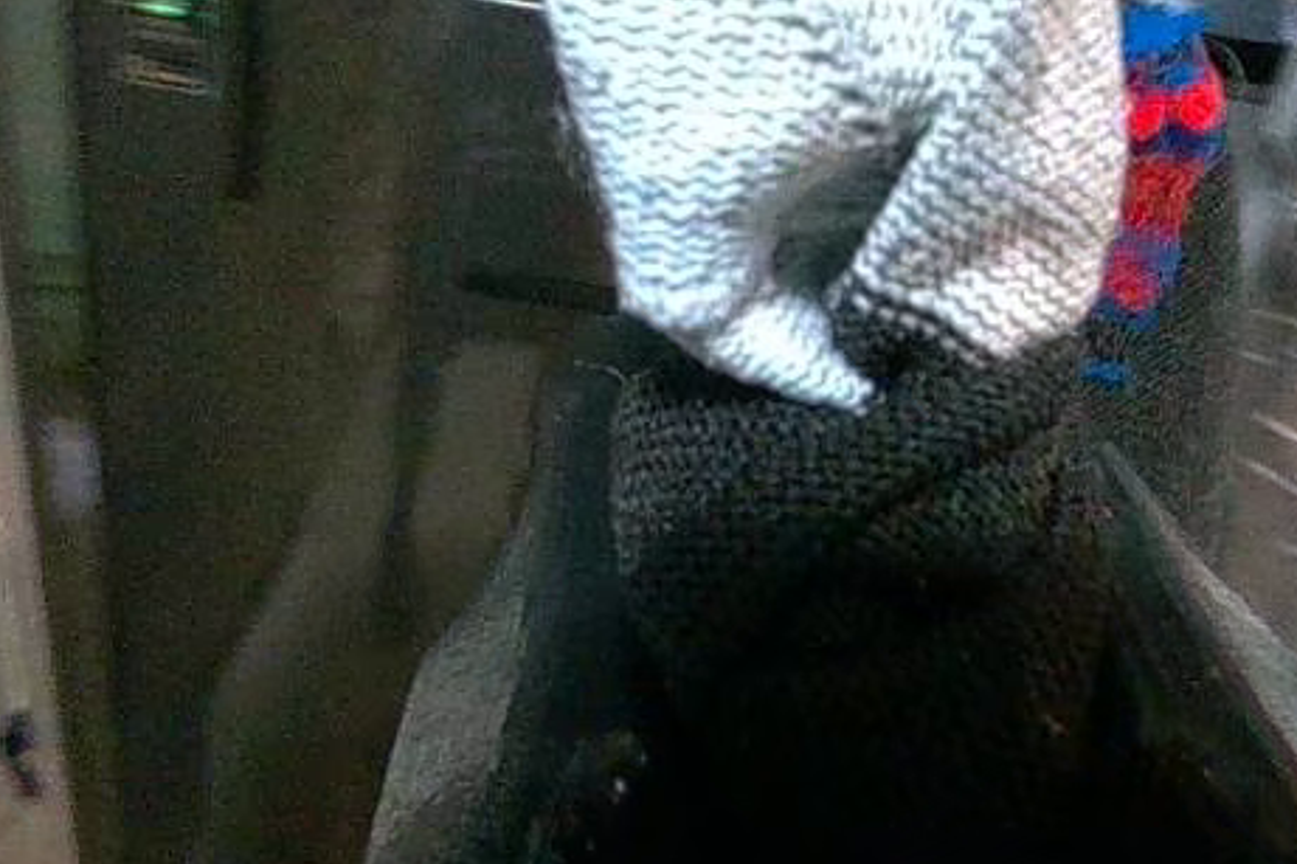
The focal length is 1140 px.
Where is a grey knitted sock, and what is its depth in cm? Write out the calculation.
Location: (825, 9)
Endpoints: (556, 36), (1115, 21)
Span in pixels = sqrt((1115 - 556)^2 + (36 - 21)^2) = 559 px
Physical span: about 2.9 cm
Depth = focal length * physical span / span in pixels = 1140 * 2.9 / 559 = 5.9 cm
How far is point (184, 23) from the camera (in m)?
0.51
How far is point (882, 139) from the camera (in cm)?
5.7
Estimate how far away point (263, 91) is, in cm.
51.8
